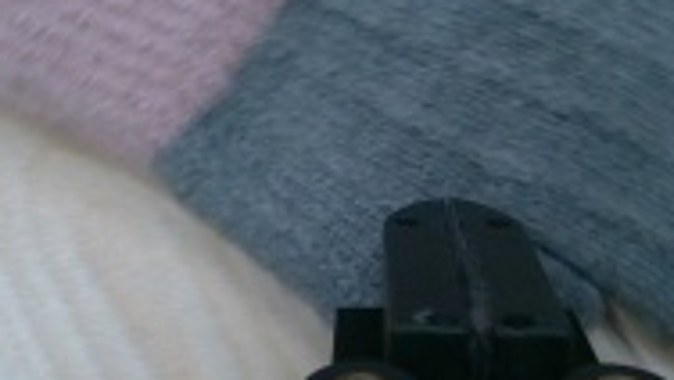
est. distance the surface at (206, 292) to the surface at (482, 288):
2.2 in
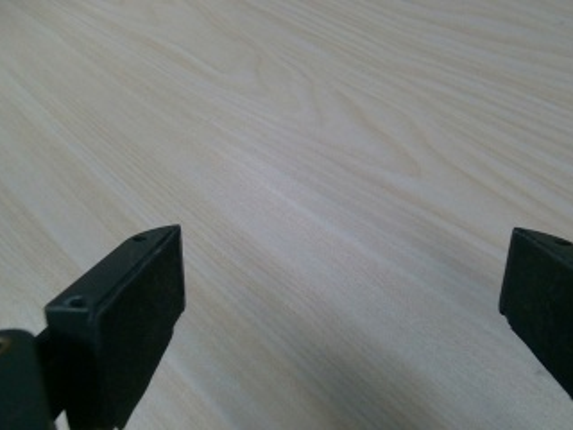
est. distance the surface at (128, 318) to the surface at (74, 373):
0.4 in
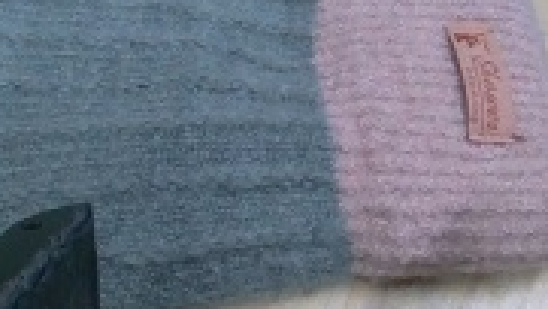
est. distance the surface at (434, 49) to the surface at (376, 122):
1.0 in
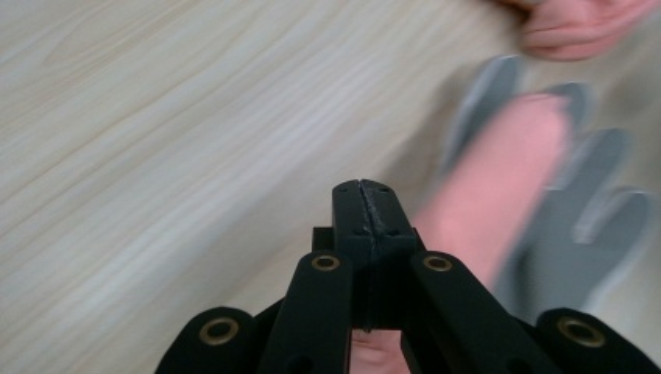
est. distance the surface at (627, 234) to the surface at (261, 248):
8.0 in
